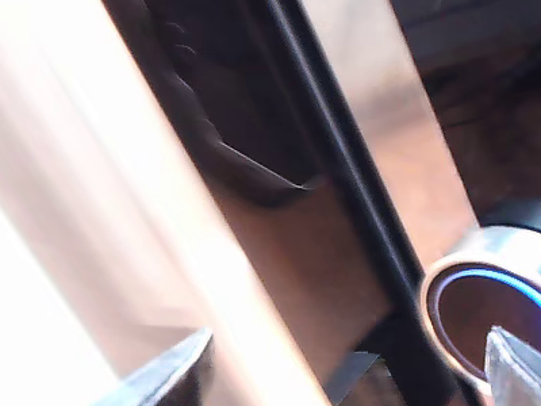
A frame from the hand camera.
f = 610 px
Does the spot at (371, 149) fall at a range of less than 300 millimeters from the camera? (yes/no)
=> Yes.
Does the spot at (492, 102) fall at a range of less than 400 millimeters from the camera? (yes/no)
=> Yes.
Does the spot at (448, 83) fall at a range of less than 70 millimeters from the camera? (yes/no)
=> No.
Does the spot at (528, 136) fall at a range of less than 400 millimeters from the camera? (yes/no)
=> Yes.
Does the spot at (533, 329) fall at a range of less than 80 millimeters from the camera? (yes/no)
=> No.
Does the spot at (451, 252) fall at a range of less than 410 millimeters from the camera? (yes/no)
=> Yes.
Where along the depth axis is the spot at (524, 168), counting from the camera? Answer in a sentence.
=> That's 159 millimeters.
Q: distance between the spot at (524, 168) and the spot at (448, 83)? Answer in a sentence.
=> It comes to 31 millimeters.
